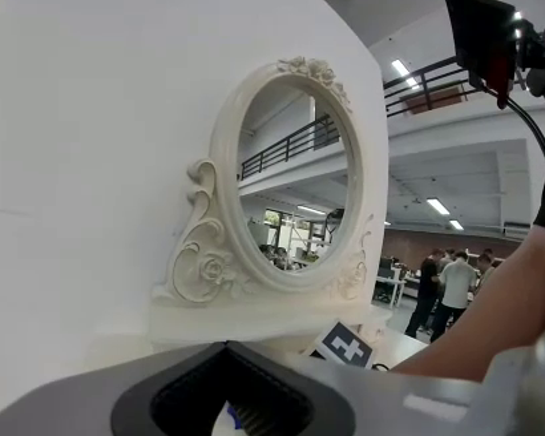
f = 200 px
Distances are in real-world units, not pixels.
[request] How far do you reckon the point at 372,169 is from the point at 379,279?
[reply] about 5107 mm
[request] Let me know the depth of the point at 202,331.
[reply] about 305 mm
[request] The point at 379,279: how much farther than the point at 166,344?
[reply] about 4712 mm
[request] Compute the depth of the point at 364,128 in camera coordinates.
[reply] about 769 mm
[request] the depth at the point at 100,138?
[reply] about 315 mm
